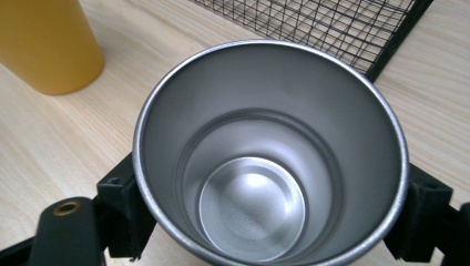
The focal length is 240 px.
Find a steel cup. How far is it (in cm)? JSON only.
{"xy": [252, 204], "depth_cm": 11.8}
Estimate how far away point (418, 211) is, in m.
0.064
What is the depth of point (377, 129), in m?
0.076
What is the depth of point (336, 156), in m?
0.094
